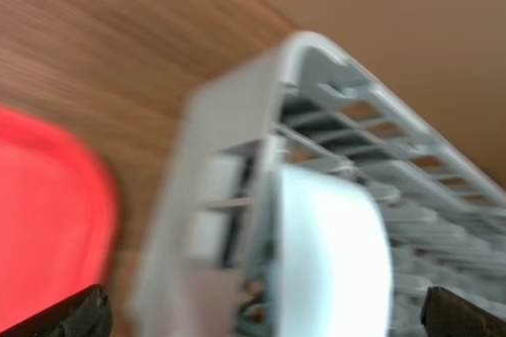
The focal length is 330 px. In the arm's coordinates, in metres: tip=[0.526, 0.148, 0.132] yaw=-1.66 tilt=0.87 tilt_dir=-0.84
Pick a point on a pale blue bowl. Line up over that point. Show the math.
Pale blue bowl: pixel (331, 264)
Where the gripper would land: (128, 266)
Gap right in the picture ≈ 0.044 m
Gap up in the picture ≈ 0.008 m
Picture right, in the arm's axes = (cos(yaw), sin(yaw)) = (cos(-1.66), sin(-1.66)) = (-0.089, -0.996)
Picture up, in the arm's axes = (-sin(yaw), cos(yaw)) = (0.996, -0.089)
Move = gap right * picture right + gap up * picture up = 0.044 * (-0.089, -0.996) + 0.008 * (0.996, -0.089) = (0.004, -0.045) m
Goal = tip + move = (0.526, 0.148) + (0.004, -0.045) = (0.530, 0.103) m
Length of the move = sqrt(0.004^2 + (-0.045)^2) = 0.045 m
Lined up already (within 0.02 m)? 0.045 >= 0.02, so no
